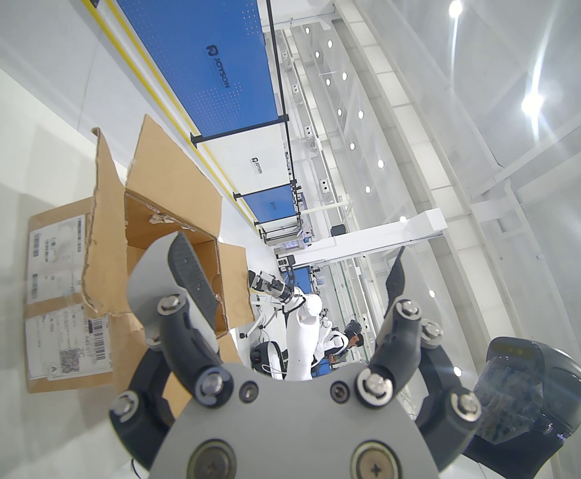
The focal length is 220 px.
Pixel [464, 267] is how far from the camera (feet)?
=> 14.3
Pixel [328, 96] is how far from the camera (feet)?
=> 24.3
Pixel [94, 109] is how far from the camera (feet)?
=> 3.8
Pixel [106, 49] is how far from the camera (feet)?
=> 4.3
Pixel [379, 157] is how far from the camera (feet)?
=> 19.9
